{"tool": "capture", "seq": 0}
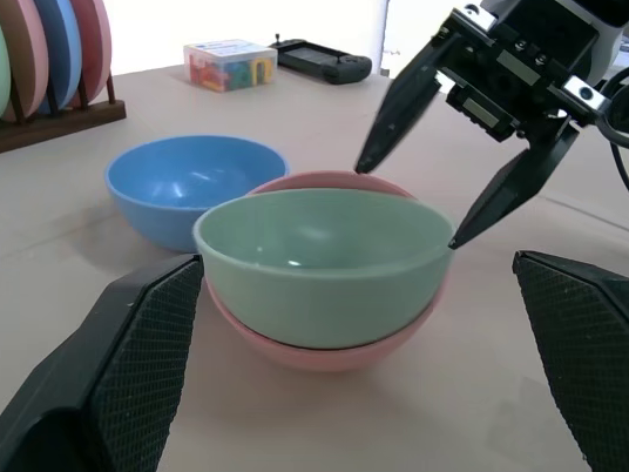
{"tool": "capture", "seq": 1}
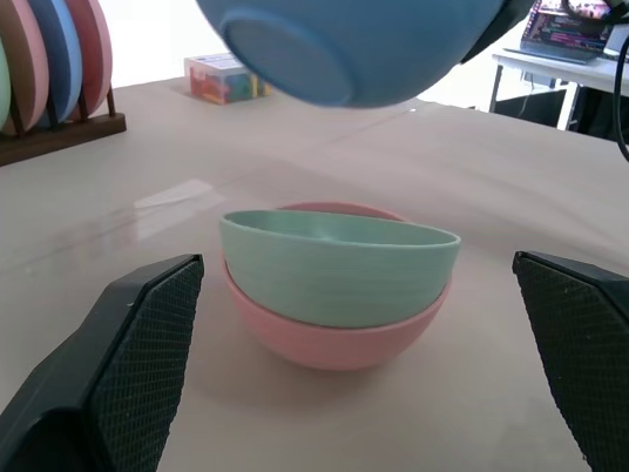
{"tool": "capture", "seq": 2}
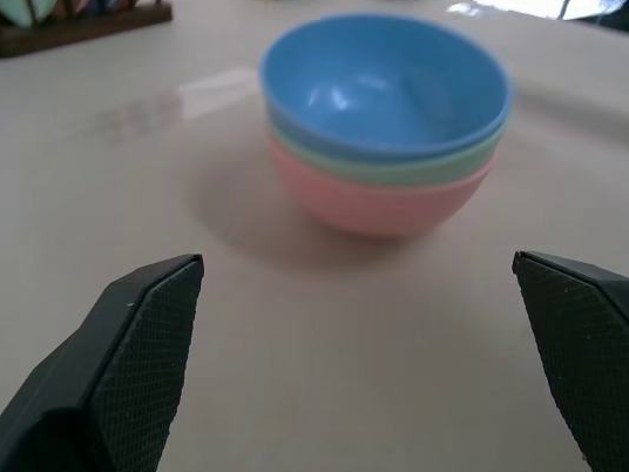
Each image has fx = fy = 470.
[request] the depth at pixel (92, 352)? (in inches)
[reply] 2.5 inches.
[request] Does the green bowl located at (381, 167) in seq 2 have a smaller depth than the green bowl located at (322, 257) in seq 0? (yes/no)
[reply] Yes.
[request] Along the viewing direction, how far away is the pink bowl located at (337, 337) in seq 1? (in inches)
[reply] 8.4 inches.
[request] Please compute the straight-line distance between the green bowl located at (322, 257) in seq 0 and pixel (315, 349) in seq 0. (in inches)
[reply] 3.6 inches.
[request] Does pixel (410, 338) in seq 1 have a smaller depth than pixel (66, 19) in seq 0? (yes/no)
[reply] Yes.
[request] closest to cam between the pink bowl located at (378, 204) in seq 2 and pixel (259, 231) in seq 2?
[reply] The pink bowl located at (378, 204) in seq 2.
